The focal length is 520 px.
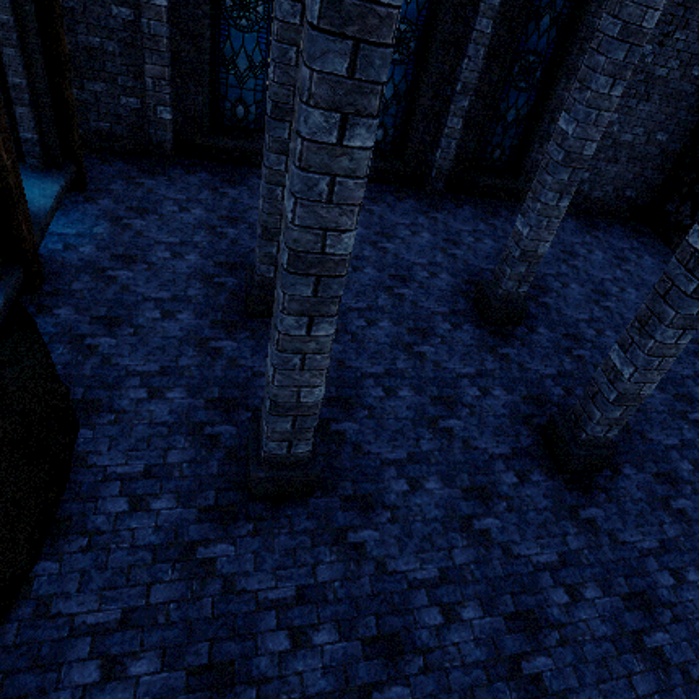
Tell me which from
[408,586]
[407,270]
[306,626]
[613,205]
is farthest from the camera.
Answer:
[613,205]

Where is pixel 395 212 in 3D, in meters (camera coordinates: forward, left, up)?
(11.43, -1.06, 3.06)

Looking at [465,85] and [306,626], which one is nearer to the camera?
[306,626]

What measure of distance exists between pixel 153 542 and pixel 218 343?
9.49ft

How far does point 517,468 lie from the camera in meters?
6.73

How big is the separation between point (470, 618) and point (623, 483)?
3.11 m

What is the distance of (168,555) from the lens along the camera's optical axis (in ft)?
17.4

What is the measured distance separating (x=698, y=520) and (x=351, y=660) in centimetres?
498

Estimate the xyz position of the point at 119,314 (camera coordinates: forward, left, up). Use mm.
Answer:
(7614, 3127, 496)

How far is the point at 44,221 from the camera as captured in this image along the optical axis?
25.9ft

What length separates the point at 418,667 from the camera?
486 centimetres

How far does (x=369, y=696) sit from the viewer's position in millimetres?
4651

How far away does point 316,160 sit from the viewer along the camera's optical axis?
11.0 ft

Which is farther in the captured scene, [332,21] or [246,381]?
[246,381]

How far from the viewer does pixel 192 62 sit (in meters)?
10.1

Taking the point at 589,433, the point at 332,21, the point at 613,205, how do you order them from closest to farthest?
1. the point at 332,21
2. the point at 589,433
3. the point at 613,205

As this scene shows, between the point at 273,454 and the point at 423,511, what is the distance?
1.92m

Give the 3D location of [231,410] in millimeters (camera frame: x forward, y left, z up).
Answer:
(6701, 1424, -746)

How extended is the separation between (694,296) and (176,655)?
5.83 m

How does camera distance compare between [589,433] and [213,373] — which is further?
[213,373]

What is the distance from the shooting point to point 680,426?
7861 mm

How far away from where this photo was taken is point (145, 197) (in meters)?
9.95

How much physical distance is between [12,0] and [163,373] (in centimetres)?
529
